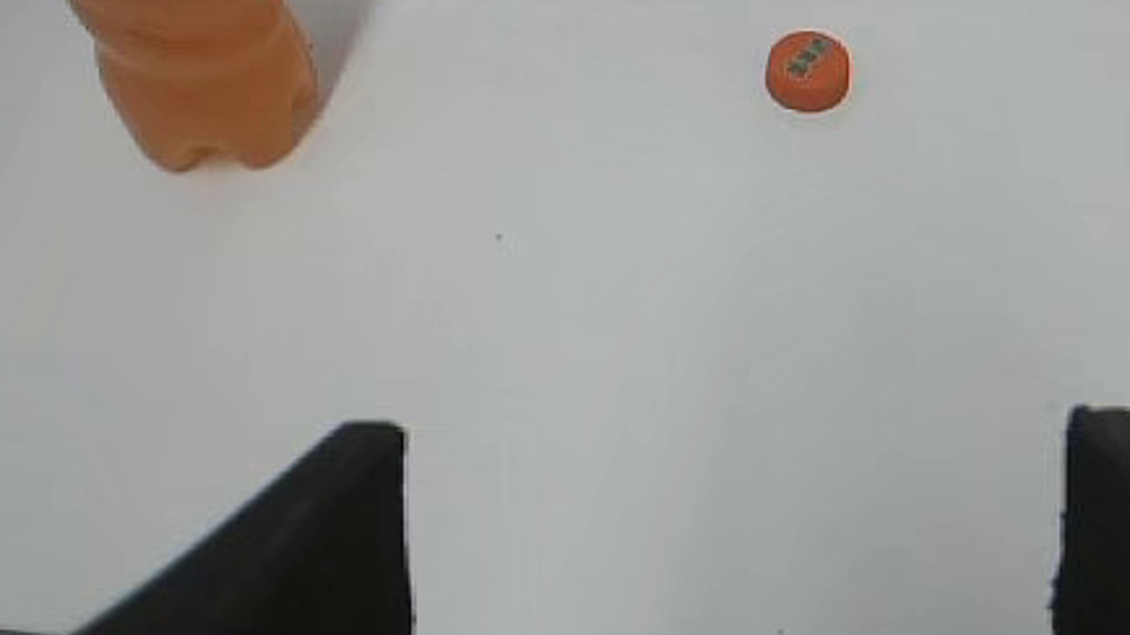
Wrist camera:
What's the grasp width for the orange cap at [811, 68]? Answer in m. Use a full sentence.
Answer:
A gripper closing on the orange cap at [811, 68] needs an opening of about 0.028 m.
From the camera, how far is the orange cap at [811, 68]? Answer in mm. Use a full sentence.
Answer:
The camera sees the orange cap at [811, 68] at a depth of 438 mm.
